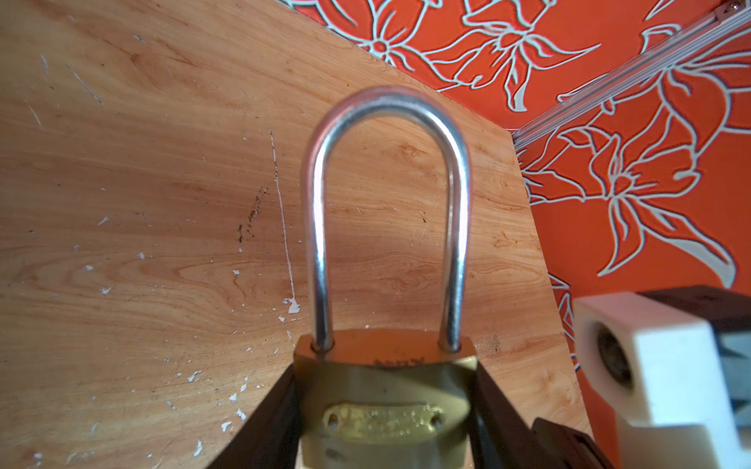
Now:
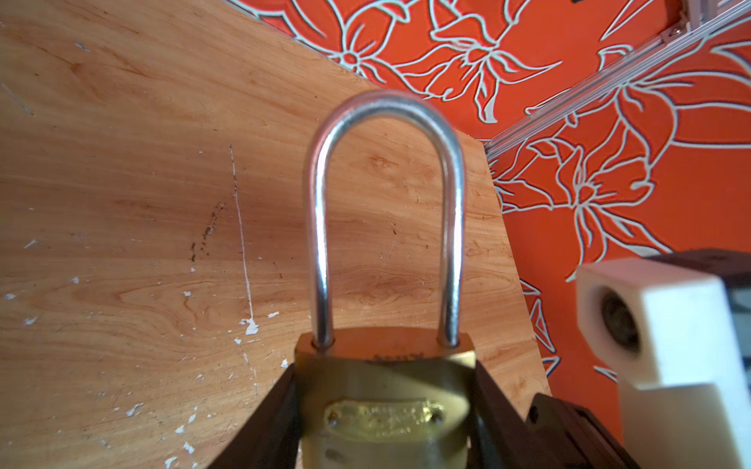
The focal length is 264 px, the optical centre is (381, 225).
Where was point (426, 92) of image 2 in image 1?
[454, 79]
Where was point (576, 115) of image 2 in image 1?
[613, 101]
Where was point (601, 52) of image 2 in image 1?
[645, 32]
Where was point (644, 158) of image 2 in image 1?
[690, 146]
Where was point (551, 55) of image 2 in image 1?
[589, 38]
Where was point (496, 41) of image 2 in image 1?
[531, 24]
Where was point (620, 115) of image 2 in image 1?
[663, 101]
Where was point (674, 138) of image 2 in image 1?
[725, 124]
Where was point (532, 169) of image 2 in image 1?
[563, 159]
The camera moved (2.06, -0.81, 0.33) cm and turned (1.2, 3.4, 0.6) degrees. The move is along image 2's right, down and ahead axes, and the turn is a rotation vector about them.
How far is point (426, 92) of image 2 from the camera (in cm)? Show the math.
Same point in image 1: (454, 79)
Lens distortion: small, but non-square pixels can throw off triangulation
Depth by eye ≈ 53.9 cm
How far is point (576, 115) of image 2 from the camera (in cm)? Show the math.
Same point in image 1: (613, 101)
Lens distortion: small
Corrected for the turn = (613, 101) rotated by (-1.2, -3.4, -0.6) degrees = (583, 111)
Parallax in x = 583 − 576 = 7 px, too small to triangulate
Depth by eye ≈ 60.0 cm
